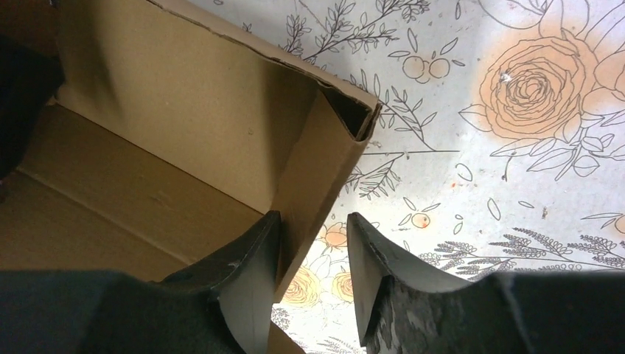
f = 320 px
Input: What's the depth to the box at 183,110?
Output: 17.5 centimetres.
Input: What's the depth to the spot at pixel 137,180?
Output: 18.2 centimetres.
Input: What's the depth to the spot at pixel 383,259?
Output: 9.0 centimetres.
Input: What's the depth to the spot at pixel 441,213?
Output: 16.3 centimetres.
